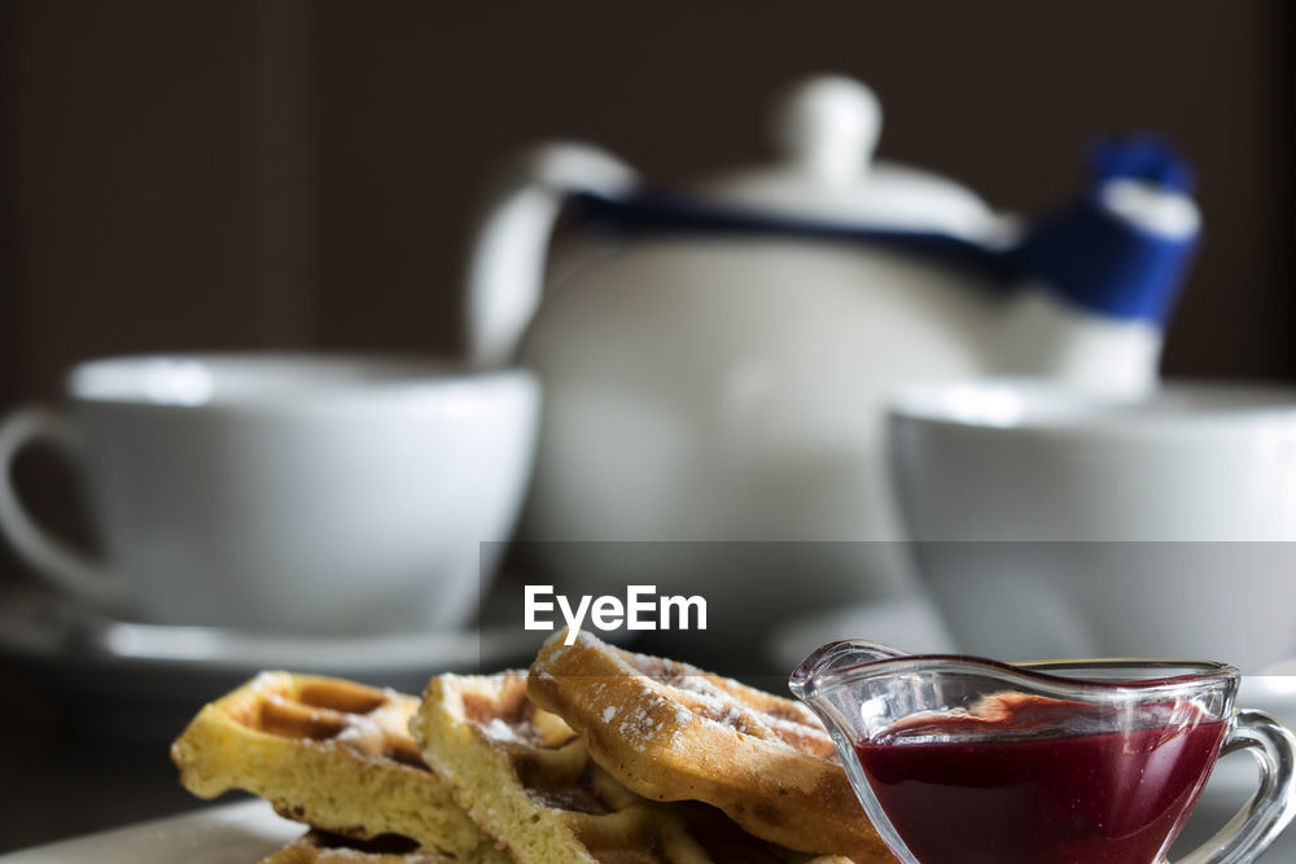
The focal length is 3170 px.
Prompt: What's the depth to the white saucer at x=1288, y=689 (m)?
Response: 0.673 m, roughly.

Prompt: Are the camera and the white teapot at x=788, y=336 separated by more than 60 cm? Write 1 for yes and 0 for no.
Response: 1

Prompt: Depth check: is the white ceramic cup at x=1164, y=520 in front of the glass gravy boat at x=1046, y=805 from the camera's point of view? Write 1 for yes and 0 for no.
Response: 0

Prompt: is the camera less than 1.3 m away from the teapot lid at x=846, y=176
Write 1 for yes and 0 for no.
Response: 1

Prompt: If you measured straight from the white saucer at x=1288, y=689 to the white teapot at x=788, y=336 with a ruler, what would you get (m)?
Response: It comes to 0.173 m.

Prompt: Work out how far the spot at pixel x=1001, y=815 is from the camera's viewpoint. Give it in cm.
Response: Estimated at 49.5 cm.

